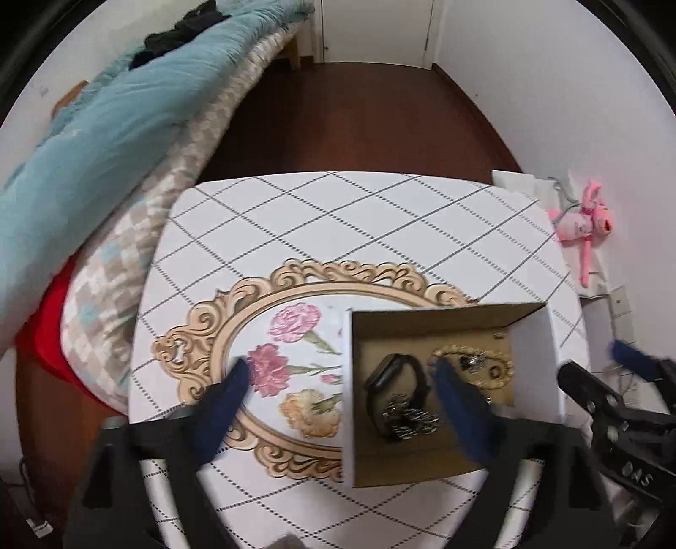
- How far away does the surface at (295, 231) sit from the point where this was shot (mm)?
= 275
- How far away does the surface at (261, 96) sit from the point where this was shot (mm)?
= 1192
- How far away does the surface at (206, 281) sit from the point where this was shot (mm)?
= 251
